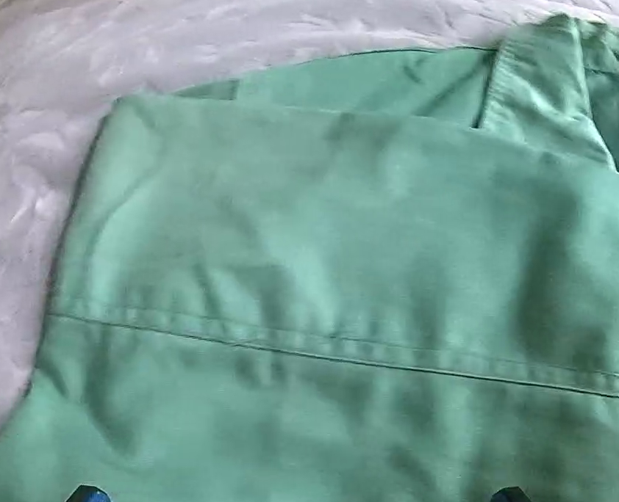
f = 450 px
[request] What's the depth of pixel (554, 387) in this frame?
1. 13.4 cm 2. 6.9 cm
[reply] 1
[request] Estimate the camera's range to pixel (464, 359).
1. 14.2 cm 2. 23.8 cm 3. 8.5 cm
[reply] 1
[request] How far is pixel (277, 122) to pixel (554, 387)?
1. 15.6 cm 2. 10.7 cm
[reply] 1
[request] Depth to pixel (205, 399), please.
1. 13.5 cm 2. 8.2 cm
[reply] 1
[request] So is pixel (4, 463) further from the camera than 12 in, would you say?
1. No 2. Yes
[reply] 1
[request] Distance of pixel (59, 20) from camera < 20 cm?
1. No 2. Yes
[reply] 1
